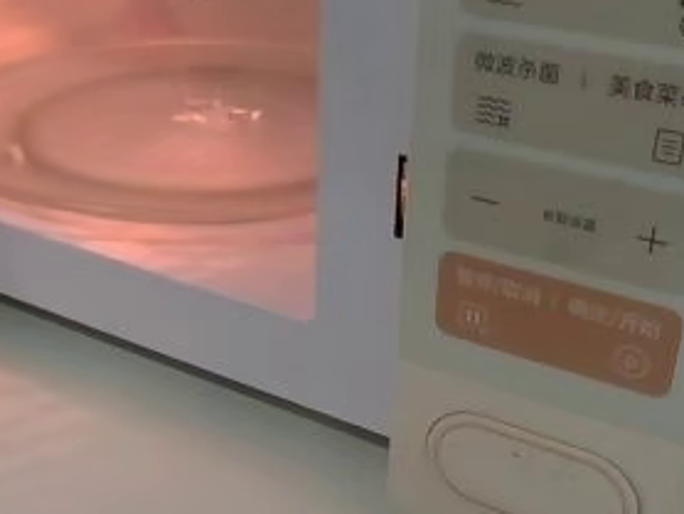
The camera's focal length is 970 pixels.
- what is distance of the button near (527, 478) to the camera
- Roughly 9.7 inches
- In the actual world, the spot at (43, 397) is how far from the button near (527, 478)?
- Roughly 7.3 inches
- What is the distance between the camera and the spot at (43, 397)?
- Roughly 13.8 inches
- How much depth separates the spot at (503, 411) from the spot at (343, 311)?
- Roughly 1.5 inches
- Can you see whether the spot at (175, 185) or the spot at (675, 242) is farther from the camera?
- The spot at (175, 185)
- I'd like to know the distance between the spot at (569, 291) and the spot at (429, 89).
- Roughly 2.2 inches
